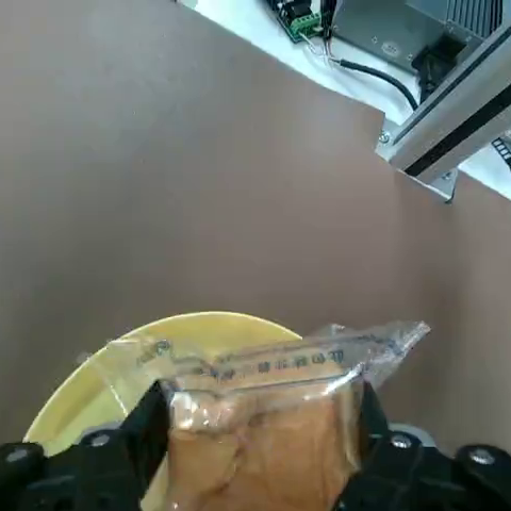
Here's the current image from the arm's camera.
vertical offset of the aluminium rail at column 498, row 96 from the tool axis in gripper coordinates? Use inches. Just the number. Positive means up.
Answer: 5.3
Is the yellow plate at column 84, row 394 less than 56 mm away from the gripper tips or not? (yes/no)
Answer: No.
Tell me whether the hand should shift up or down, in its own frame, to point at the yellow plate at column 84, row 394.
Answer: down
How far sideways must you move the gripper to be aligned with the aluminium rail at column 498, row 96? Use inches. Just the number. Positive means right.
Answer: 5.0
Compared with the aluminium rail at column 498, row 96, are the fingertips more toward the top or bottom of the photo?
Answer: Bottom.
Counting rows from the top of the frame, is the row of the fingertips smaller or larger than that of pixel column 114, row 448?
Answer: Smaller.
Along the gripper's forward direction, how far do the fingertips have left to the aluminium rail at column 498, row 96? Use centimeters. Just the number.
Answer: 9.8
